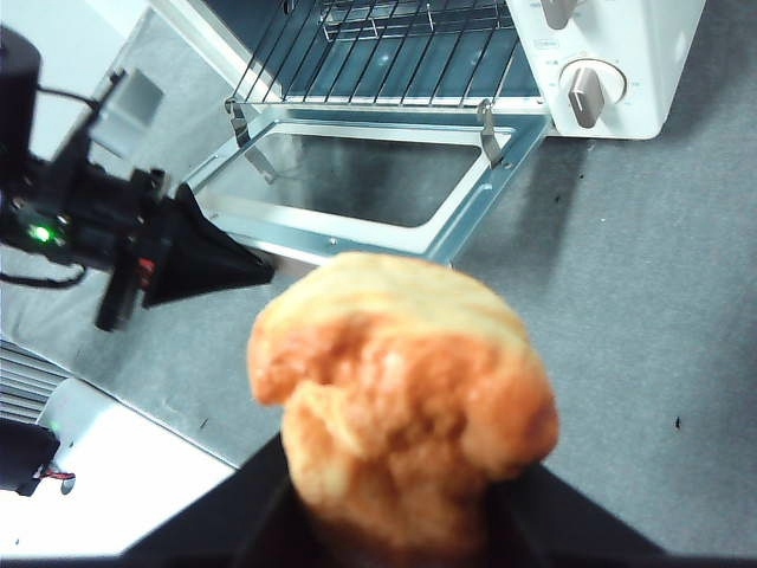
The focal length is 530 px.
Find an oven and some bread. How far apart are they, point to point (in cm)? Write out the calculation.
Oven: pixel (473, 71), depth ~ 43.5 cm
Bread: pixel (402, 397), depth ~ 7.2 cm
Gap across the image ~ 19.9 cm
Depth gap = 43.5 - 7.2 = 36.3 cm
Total distance = sqrt(gap across the image**2 + depth gap**2) = sqrt(19.9**2 + 36.3**2) = 41.4 cm
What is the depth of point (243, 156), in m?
0.53
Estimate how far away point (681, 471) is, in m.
0.27
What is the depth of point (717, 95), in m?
0.35
